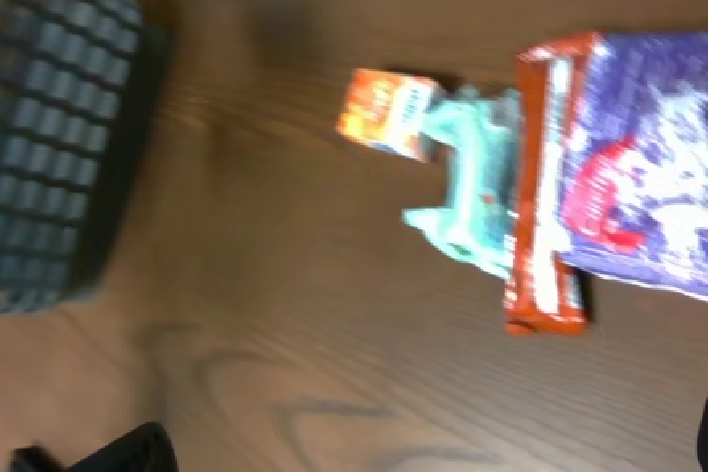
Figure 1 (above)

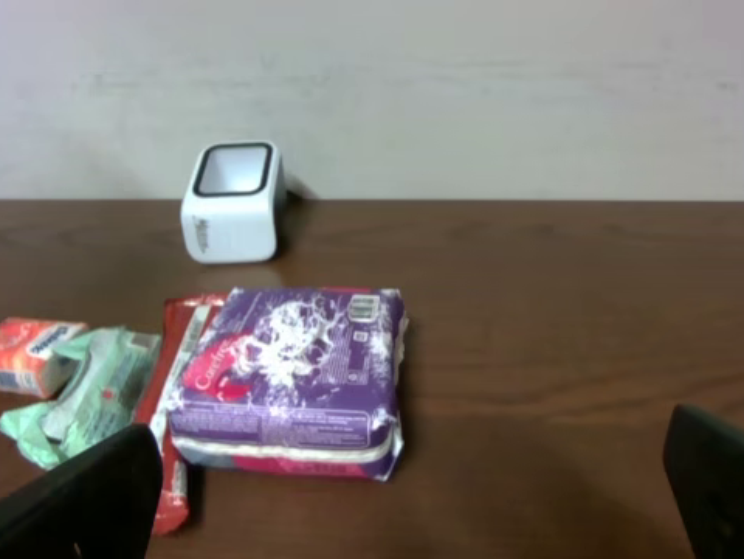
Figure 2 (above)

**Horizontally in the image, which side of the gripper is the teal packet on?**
left

